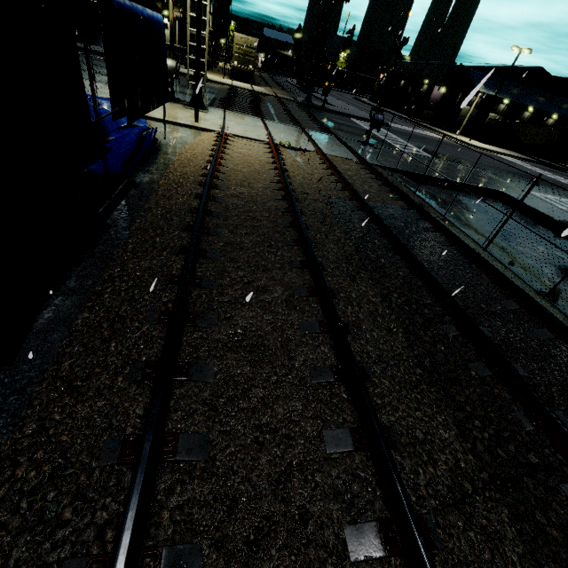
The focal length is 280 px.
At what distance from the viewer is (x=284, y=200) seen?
7375 mm

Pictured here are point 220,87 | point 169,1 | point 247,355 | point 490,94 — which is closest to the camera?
point 247,355

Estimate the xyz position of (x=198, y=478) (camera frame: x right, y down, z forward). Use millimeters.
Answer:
(-701, 1596, 2326)

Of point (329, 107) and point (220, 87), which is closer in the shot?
point (220, 87)

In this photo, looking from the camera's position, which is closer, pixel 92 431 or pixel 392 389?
pixel 92 431

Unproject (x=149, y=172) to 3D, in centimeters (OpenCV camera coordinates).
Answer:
(-347, -288, 734)

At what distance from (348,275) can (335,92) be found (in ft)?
265

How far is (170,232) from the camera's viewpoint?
511 cm

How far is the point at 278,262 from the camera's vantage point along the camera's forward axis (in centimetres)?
509

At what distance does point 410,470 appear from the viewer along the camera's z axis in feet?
8.95

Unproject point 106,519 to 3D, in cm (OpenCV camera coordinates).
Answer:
(-126, 167, 201)

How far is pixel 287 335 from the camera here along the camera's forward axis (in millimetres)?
3779

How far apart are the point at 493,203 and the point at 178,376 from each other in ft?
56.8

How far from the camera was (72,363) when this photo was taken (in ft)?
9.62

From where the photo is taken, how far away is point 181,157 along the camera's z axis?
8.59 metres

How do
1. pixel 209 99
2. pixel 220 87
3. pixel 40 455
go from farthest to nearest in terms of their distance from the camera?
1. pixel 220 87
2. pixel 209 99
3. pixel 40 455

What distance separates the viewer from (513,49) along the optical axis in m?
33.1

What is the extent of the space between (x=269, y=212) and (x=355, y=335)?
380cm

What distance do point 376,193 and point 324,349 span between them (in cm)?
765

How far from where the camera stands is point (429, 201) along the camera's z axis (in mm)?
11047

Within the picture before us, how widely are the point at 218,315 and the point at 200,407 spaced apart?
1.28m

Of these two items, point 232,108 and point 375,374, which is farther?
point 232,108

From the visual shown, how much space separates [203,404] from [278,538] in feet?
4.07
